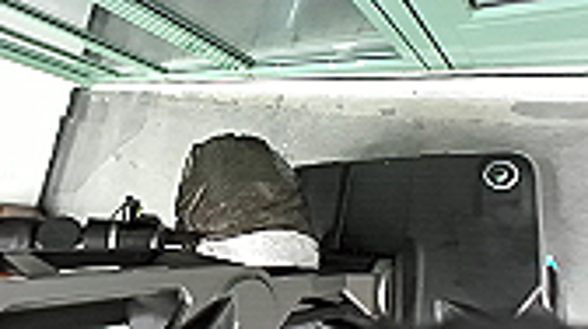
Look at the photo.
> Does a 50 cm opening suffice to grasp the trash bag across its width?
Yep.
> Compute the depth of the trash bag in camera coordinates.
The camera is 62.3 cm from the trash bag.
